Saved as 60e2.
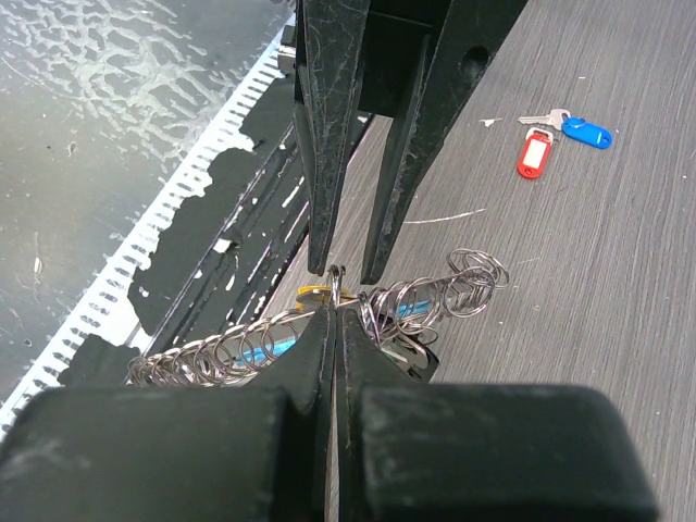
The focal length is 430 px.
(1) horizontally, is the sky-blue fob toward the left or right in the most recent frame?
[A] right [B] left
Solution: A
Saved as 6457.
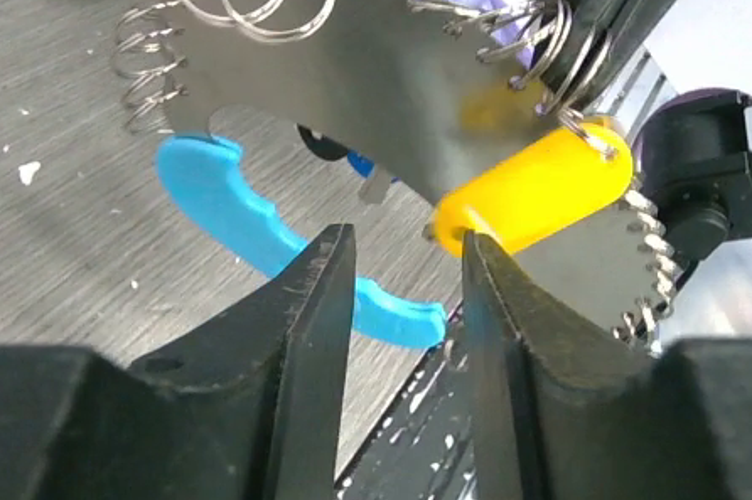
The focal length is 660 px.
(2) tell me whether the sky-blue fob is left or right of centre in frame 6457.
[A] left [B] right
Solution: A
